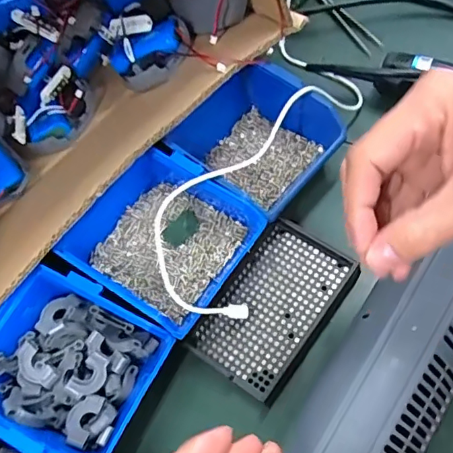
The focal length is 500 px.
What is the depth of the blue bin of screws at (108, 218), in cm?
41.9
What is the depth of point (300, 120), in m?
0.42
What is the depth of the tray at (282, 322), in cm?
40.9
